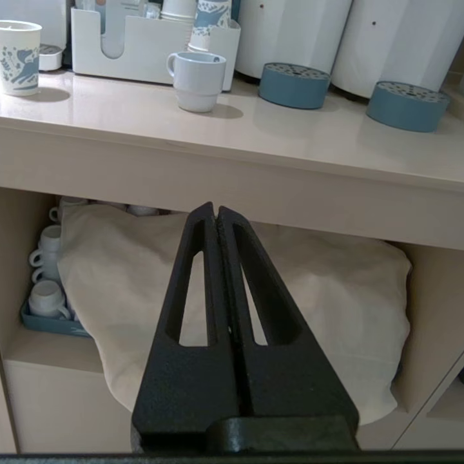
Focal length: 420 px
A gripper closing on the cup at column 194, row 66 needs an opening of about 73 millimetres.
The cup at column 194, row 66 lies at roughly 594 millimetres from the camera.
